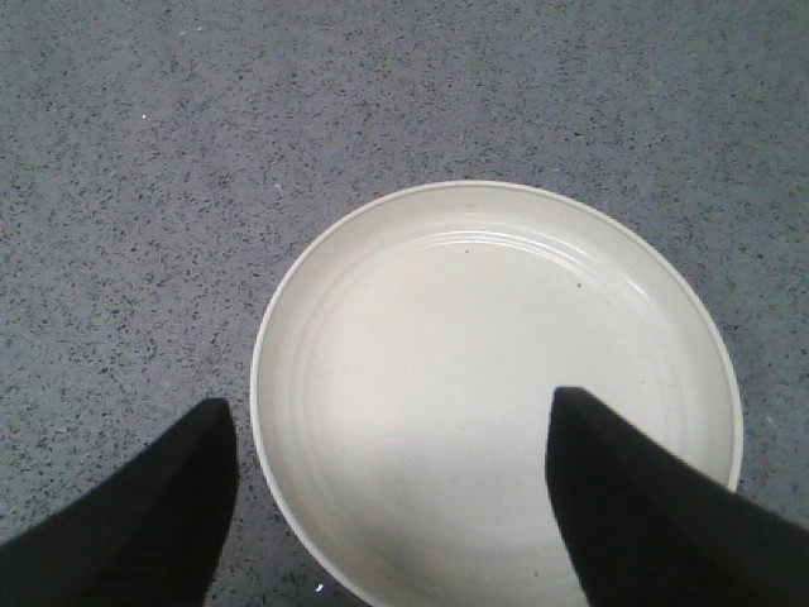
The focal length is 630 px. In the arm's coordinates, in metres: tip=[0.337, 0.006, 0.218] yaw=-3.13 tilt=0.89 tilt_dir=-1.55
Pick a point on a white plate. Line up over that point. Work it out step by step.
White plate: pixel (422, 331)
Where the gripper would land: (384, 534)
Error right in the picture: about 0.018 m
Error up in the picture: about 0.088 m
Picture right, in the arm's axes = (cos(yaw), sin(yaw)) = (cos(-3.13), sin(-3.13)) = (-1.000, -0.012)
Picture up, in the arm's axes = (-sin(yaw), cos(yaw)) = (0.012, -1.000)
Move = error right * picture right + error up * picture up = 0.018 * (-1.000, -0.012) + 0.088 * (0.012, -1.000) = (-0.017, -0.088) m
Goal = tip + move = (0.337, 0.006) + (-0.017, -0.088) = (0.320, -0.082) m
Length of the move = sqrt((-0.017)^2 + (-0.088)^2) = 0.090 m
Lined up before moving (within 0.02 m)? 0.090 >= 0.02, so no
